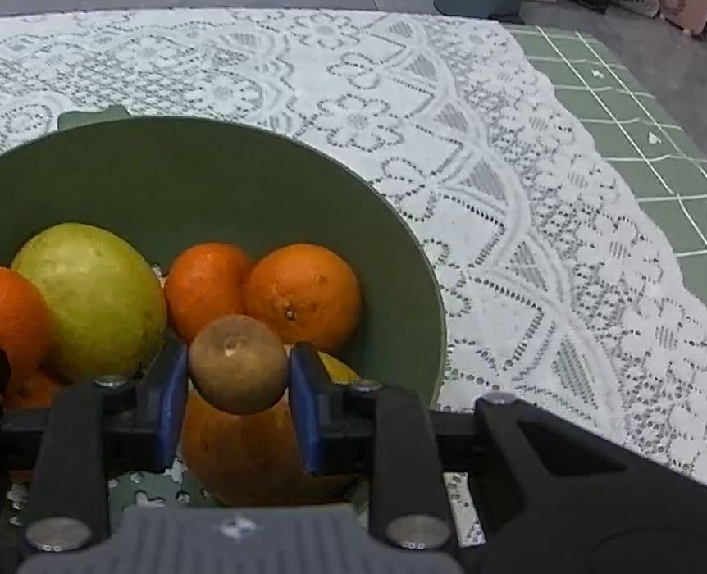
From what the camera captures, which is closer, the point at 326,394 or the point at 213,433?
the point at 326,394

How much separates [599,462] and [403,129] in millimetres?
353

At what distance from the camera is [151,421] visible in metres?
0.097

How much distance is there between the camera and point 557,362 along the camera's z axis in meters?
0.295

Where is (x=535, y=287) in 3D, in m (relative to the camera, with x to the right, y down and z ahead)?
(0.100, 0.002, 0.326)

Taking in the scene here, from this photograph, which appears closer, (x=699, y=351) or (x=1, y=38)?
(x=699, y=351)

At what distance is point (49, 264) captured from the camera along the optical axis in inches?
8.42

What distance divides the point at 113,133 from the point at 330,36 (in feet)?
0.990

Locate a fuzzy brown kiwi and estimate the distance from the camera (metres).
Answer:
(238, 362), 0.138 metres

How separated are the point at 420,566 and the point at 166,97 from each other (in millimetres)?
406

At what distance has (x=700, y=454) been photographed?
26.6cm

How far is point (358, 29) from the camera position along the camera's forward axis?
0.506 meters

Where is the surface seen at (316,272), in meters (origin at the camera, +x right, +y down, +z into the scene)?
(-0.014, -0.005, 0.230)

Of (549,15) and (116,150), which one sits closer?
(116,150)

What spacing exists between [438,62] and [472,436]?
0.442 metres

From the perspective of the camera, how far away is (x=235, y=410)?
141mm

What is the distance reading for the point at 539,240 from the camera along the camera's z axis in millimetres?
351

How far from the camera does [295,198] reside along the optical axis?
0.252 metres
